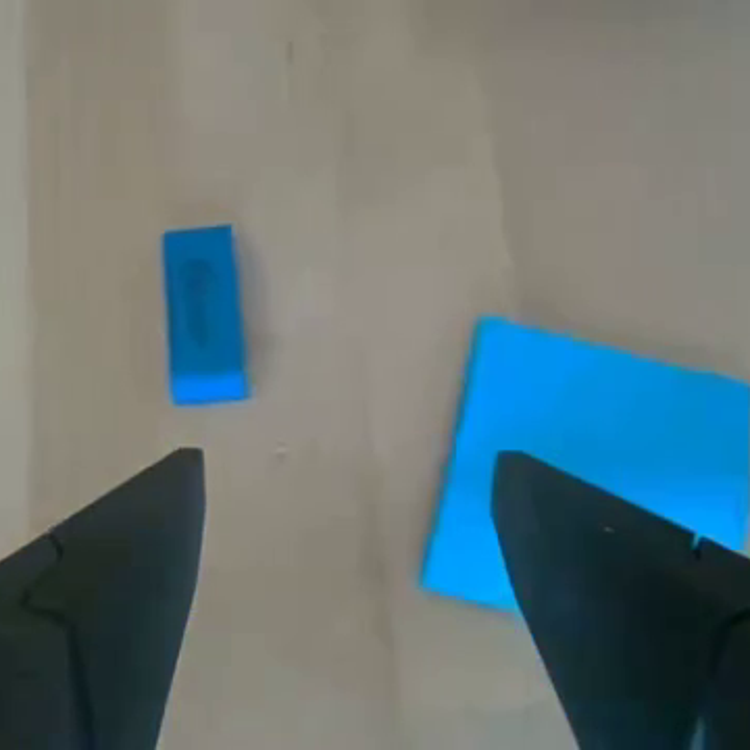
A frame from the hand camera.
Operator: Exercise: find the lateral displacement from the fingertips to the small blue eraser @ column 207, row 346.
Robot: 3.5 cm left
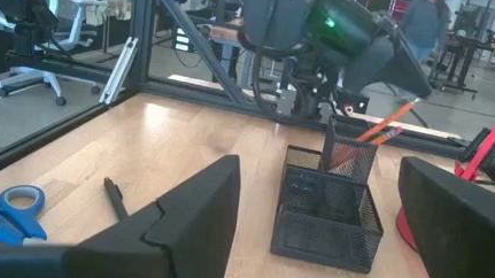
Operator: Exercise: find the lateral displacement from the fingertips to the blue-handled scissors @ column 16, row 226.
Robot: 25.9 cm left
